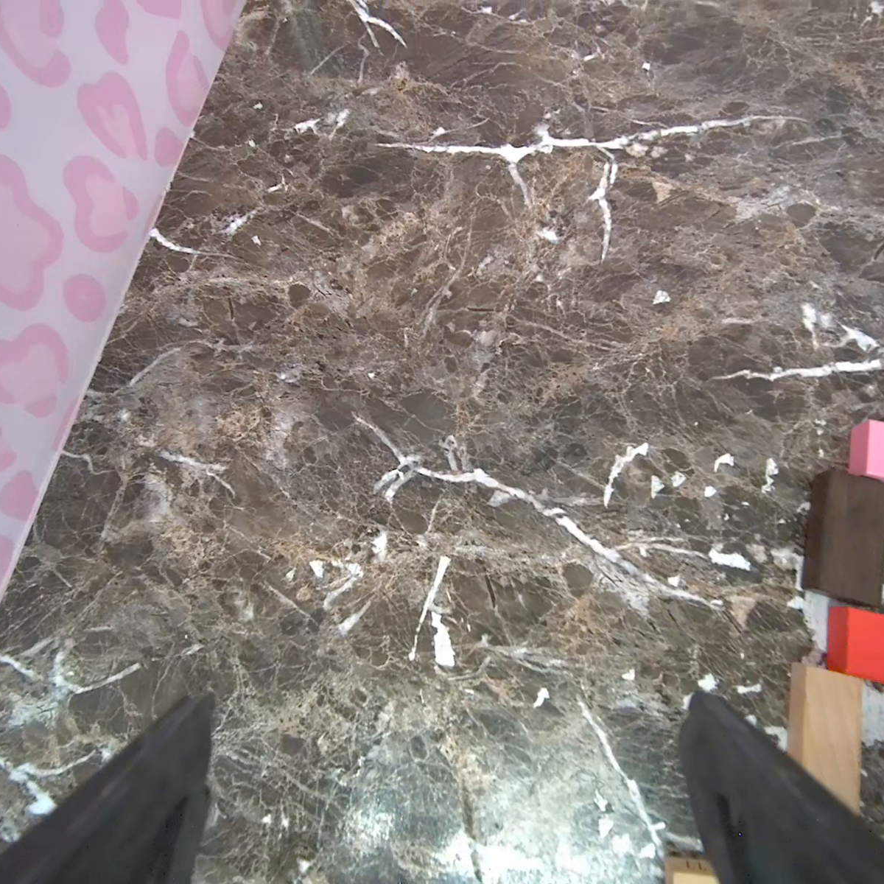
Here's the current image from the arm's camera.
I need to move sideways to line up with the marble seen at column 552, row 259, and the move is 7.0 centimeters right.
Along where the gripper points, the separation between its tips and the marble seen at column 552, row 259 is 28.0 centimeters.
